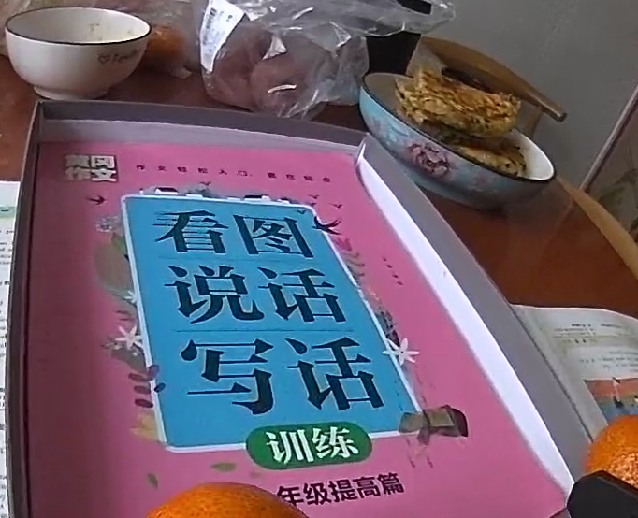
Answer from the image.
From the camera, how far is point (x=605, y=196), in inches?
69.3 in.
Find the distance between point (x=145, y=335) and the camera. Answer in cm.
22.9 cm.
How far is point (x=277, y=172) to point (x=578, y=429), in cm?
24.0 cm.
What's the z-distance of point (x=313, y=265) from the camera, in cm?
30.8 cm.
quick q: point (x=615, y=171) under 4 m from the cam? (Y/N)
Y.
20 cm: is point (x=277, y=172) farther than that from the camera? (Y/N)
Y.
